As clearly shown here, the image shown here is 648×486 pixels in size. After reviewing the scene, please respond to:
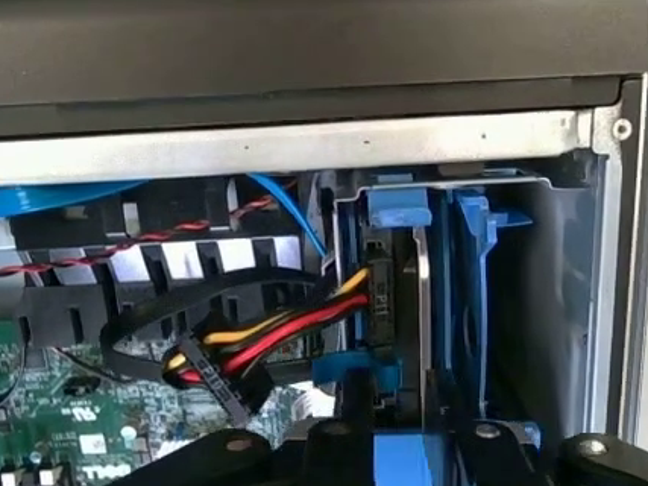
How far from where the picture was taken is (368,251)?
0.552 feet

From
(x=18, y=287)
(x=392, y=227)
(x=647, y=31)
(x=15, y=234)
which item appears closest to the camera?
(x=647, y=31)

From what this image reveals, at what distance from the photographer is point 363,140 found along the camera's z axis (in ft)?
0.465

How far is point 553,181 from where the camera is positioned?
0.158 meters

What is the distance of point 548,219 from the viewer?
0.193 metres

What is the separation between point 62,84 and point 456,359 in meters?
0.153

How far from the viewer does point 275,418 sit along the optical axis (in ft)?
1.103

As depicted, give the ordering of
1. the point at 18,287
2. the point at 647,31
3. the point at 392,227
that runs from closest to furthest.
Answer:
the point at 647,31
the point at 392,227
the point at 18,287

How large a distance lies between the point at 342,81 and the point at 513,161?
59 millimetres

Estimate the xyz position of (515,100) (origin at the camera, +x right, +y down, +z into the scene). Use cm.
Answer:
(4.5, -3.4, 13.8)

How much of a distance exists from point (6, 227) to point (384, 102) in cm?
15.6

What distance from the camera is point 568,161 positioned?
0.158 metres

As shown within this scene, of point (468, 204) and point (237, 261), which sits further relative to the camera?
point (237, 261)

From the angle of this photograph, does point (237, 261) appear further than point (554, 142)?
Yes

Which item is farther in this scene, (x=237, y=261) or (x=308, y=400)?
(x=308, y=400)

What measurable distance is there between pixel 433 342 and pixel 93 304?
0.430 feet

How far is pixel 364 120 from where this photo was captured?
14.1 centimetres

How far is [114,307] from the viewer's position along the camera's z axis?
0.790 ft

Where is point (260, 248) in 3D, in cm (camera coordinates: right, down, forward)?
(-2.3, 0.2, 22.5)

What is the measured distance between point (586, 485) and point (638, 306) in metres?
0.279

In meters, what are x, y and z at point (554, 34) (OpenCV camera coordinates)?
(0.053, -0.048, 0.133)

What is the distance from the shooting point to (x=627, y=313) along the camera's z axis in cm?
15.5

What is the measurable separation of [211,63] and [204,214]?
8.3cm
